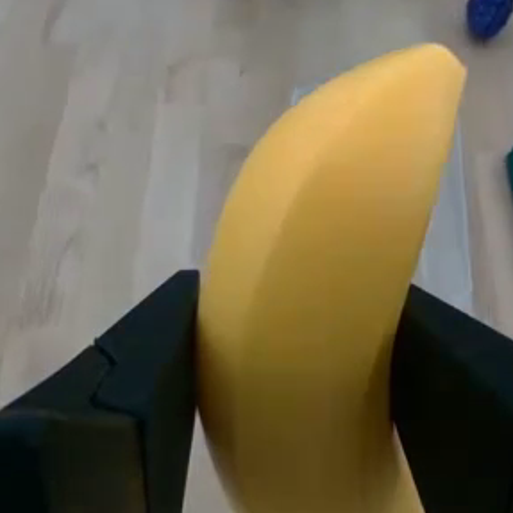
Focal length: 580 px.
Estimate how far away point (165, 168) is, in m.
0.539
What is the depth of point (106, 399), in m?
0.062
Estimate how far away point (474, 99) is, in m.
0.588
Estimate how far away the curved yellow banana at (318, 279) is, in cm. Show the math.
Real span ≈ 2.8 cm
Opposite edges: (206, 268), (407, 288)
Span in pixels = √((407 − 206)² + (288 − 268)²) = 202 px
Distance = focal length × real span ÷ span in pixels = 580 × 2.8 ÷ 202 = 8.0 cm
